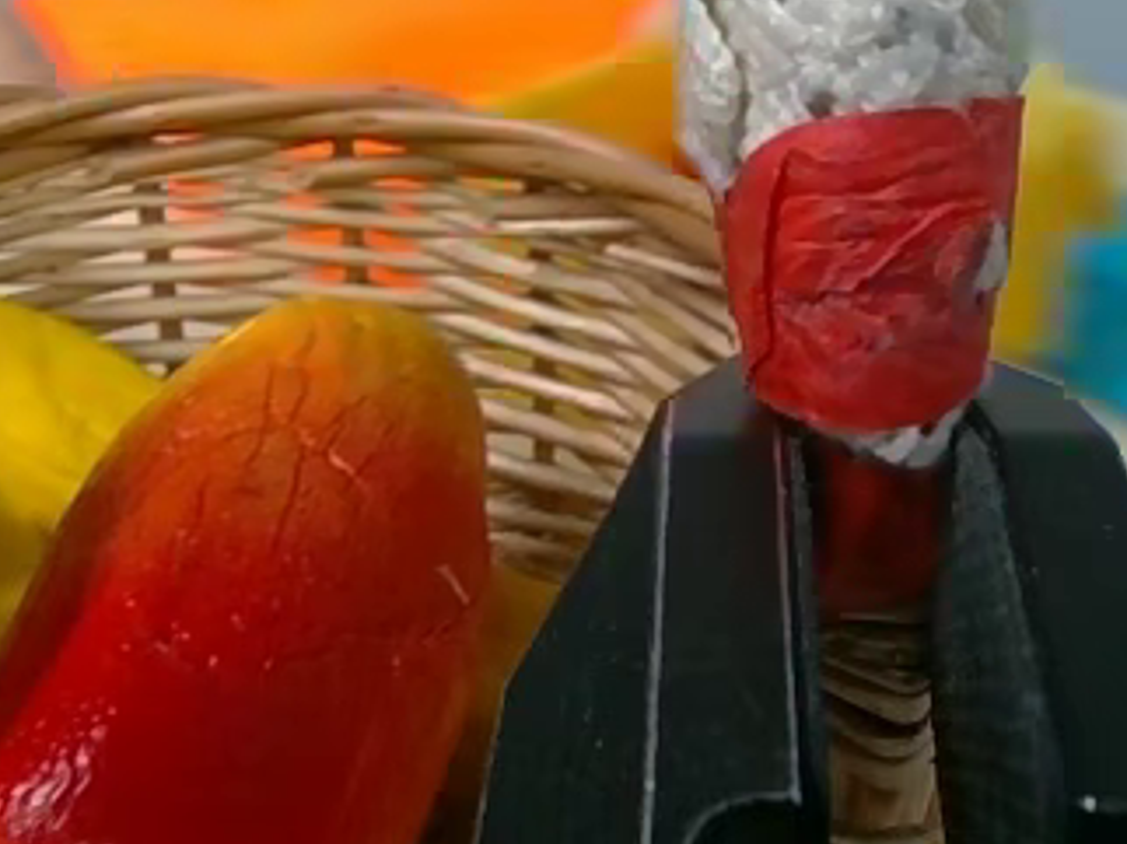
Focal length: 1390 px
> Sweeping your gaze up the frame from its lower edge, which would you notice first, the red-blushed mango or the red wrapping?
the red-blushed mango
> At a constant speed, which of the red wrapping or the red-blushed mango would the camera reach sooner if heading straight for it?
the red wrapping
> Bucketing x into two bins where bin 0 is the left half, which does the red-blushed mango fall in, column 1 or column 0?
column 0
> Trimming a strip off just one side edge, which side, right or left, would you crop to cut out the red-blushed mango but keep the red wrapping?
left
> If the true camera distance of the red-blushed mango were mistakenly recorded as the distance of the red wrapping, would the recorded value for the red wrapping be too high or too low?
too high
> Suppose the image is cut down the middle and the two halves trade places. Would the red wrapping then sit in the right-hand half?
no
